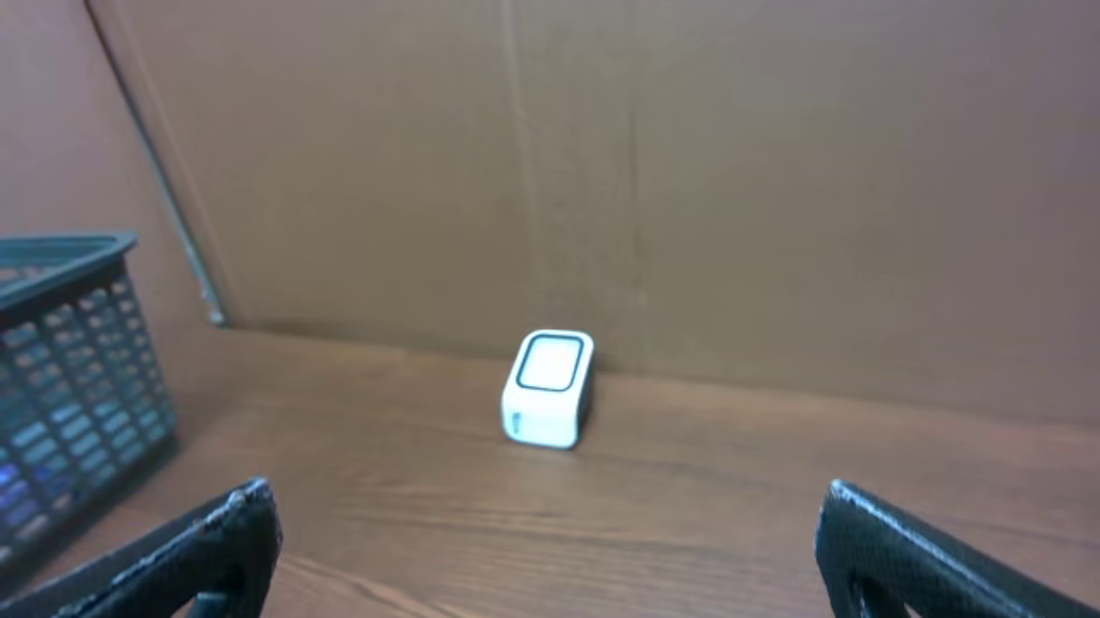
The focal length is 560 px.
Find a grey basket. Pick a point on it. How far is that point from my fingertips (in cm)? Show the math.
Where the fingertips would meet: at (543, 511), depth ≈ 9.5 cm
Grey basket: at (86, 409), depth ≈ 58.9 cm
Forward = object depth - fingertip depth = 58.9 - 9.5 = 49.4 cm
Right of the fingertips ≈ -48.9 cm
Down from the fingertips ≈ 7.5 cm
Distance = sqrt(forward^2 + right^2 + down^2) = sqrt(49.4^2 + (-48.9)^2 + 7.5^2) = 69.9 cm
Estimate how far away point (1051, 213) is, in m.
0.516
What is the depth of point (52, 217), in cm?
90.4
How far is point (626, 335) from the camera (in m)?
0.751
